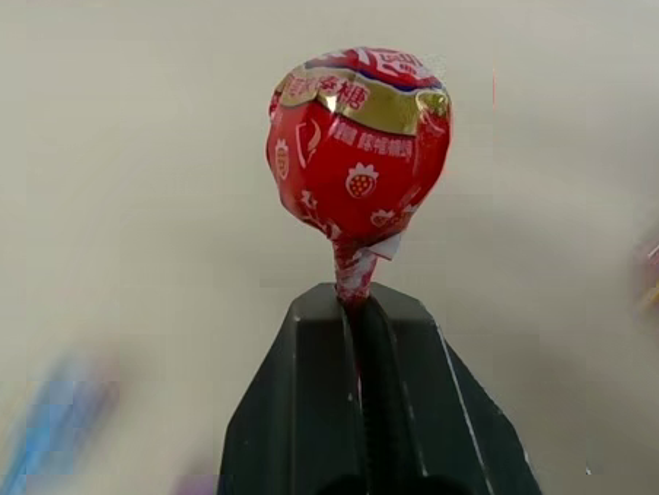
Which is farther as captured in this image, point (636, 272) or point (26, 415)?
point (636, 272)

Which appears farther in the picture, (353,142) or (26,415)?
(26,415)

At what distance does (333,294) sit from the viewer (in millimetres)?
87

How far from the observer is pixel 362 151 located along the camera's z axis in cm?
7.6

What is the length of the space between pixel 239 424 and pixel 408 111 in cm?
4.5

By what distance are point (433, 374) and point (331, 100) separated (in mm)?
38

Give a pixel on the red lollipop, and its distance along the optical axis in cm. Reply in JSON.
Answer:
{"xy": [356, 140], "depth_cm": 7.6}

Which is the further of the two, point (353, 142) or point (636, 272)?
point (636, 272)

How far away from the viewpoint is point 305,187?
0.259 feet

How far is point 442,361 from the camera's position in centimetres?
7.2

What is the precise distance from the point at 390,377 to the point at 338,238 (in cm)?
2.1

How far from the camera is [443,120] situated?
8.1cm

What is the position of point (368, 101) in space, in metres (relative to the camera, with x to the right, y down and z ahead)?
(0.005, -0.019, 0.077)

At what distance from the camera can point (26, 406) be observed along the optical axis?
0.17 m

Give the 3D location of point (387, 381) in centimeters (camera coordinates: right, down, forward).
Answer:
(0.7, 1.6, 7.0)

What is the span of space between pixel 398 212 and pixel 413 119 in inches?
0.50

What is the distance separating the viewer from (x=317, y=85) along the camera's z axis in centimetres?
7.8

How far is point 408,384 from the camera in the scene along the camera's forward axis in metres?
0.07
